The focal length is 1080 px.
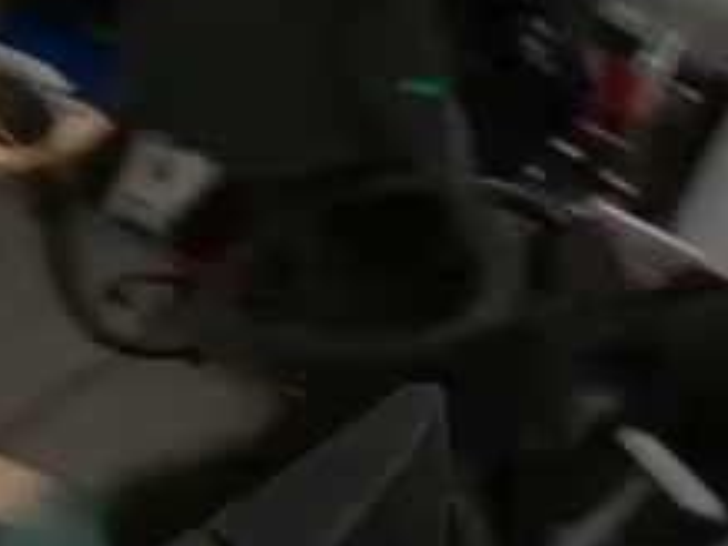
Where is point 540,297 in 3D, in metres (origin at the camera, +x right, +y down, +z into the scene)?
(0.042, 0.006, 0.251)

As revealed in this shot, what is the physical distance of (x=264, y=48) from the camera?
23.0 cm

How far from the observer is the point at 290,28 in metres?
0.229

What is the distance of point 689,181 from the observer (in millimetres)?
5177

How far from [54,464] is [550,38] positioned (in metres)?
2.601

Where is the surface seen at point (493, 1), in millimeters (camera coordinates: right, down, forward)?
(34, -71, 279)

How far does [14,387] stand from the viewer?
2.984 m

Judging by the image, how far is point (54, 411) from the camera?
9.785ft

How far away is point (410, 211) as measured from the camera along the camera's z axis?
24.6 cm

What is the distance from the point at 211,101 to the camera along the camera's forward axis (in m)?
0.230

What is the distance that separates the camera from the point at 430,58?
22.9 centimetres

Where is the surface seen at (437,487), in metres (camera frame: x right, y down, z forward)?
(0.007, 0.019, 0.098)

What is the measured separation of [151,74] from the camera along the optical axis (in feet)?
0.756
